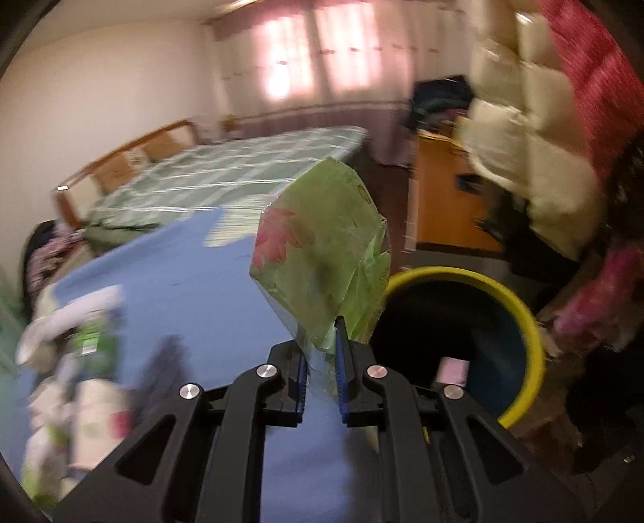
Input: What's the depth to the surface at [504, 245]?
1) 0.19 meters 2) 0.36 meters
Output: 2) 0.36 meters
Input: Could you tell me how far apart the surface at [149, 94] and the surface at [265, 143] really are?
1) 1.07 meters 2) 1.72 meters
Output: 2) 1.72 meters
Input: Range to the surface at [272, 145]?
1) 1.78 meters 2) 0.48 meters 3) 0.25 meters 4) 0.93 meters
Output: 1) 1.78 meters
